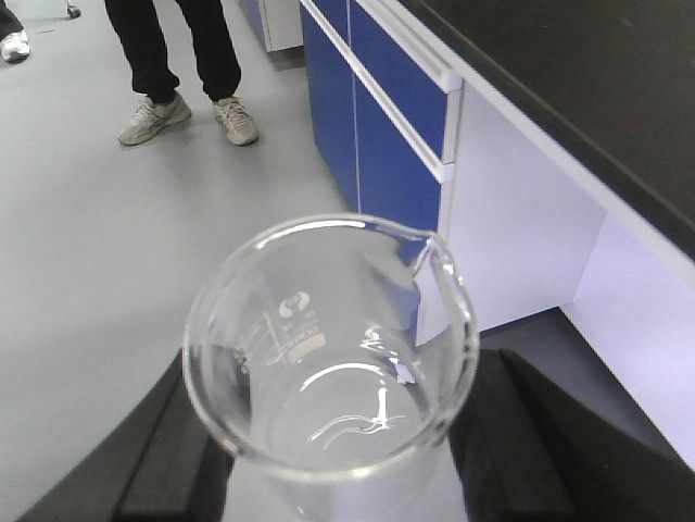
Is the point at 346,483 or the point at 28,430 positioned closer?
the point at 346,483

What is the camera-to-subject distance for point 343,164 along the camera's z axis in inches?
55.83

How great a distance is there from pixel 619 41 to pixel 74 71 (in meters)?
2.345

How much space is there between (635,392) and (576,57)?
31.76 inches

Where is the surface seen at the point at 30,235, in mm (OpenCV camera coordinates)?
(-925, -23, 1586)

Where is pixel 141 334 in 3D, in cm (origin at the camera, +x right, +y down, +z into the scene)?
(-49.8, 22.0, 130.8)

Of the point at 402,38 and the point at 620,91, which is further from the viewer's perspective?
the point at 402,38

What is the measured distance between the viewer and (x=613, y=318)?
1.088 metres

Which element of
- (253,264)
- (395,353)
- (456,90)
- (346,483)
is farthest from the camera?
(456,90)

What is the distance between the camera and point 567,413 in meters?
0.089

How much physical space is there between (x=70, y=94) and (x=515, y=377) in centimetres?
245.9

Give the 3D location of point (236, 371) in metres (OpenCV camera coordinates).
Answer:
(-0.023, 0.026, 0.111)

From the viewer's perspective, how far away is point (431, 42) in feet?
2.259

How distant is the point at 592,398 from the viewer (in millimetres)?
1148

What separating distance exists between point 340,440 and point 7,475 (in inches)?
48.28

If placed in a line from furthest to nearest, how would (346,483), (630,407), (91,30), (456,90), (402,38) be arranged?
(91,30) > (630,407) > (402,38) > (456,90) > (346,483)

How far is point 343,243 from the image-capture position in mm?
127

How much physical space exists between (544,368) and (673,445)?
0.277 m

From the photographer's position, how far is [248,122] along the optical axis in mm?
1897

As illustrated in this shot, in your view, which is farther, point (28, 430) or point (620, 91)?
point (28, 430)

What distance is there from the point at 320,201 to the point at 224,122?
0.535 m

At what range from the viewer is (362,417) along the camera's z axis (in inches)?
5.11

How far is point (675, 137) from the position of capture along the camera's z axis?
43.9 centimetres
